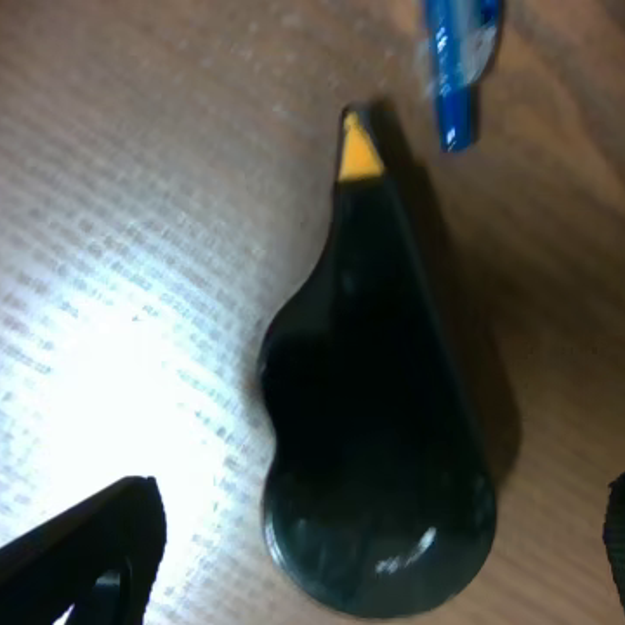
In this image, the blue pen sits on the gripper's right.
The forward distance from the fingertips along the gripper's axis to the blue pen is 4.2 cm.
